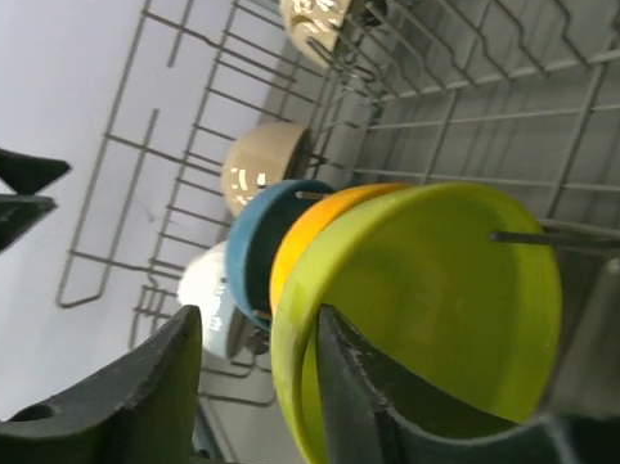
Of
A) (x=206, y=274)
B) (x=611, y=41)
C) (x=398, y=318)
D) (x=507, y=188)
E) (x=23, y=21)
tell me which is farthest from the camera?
(x=23, y=21)

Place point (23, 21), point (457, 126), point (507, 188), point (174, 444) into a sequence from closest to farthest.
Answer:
1. point (174, 444)
2. point (507, 188)
3. point (457, 126)
4. point (23, 21)

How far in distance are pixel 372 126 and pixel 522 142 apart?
0.584 feet

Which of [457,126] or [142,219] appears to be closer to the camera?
[457,126]

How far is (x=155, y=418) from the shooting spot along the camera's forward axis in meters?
0.074

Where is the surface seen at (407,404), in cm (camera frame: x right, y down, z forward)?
(1.5, 2.7, 8.0)

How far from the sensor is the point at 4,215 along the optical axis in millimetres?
488

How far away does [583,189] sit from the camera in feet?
0.890

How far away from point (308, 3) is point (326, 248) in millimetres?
341

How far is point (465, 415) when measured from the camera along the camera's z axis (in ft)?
0.243

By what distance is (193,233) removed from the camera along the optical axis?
3.243 feet

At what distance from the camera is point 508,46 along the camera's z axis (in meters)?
0.362

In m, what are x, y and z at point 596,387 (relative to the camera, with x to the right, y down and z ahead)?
(0.129, 0.071, 0.235)

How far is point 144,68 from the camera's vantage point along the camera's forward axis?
91.3 cm

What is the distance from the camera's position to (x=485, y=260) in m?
0.210

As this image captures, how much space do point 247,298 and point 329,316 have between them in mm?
225

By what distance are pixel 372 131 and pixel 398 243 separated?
31.9cm

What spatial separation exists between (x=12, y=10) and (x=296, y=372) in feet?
3.054

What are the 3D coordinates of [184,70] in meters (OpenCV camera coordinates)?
(-0.237, -0.305, 0.940)

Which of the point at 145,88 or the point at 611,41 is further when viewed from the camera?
the point at 145,88

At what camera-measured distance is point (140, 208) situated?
945 millimetres

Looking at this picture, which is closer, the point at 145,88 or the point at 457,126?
the point at 457,126

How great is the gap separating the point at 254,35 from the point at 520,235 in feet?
2.932
